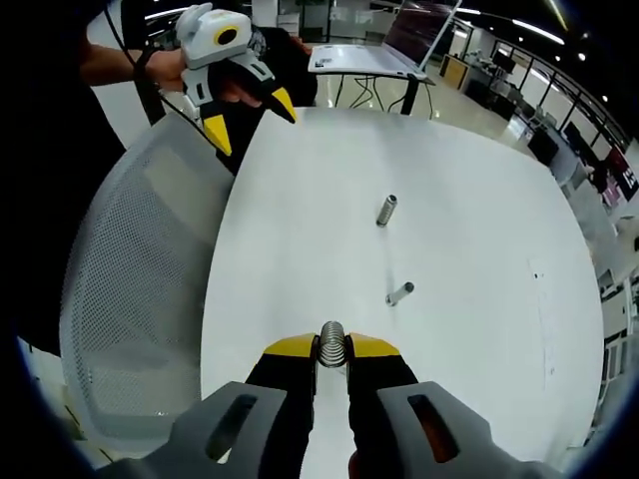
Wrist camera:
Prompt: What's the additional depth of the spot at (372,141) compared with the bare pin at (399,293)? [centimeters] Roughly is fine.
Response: 20 centimeters

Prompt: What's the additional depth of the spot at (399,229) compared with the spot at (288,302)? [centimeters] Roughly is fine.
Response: 6 centimeters

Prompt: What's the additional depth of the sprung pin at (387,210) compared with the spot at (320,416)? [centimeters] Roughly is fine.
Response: 8 centimeters

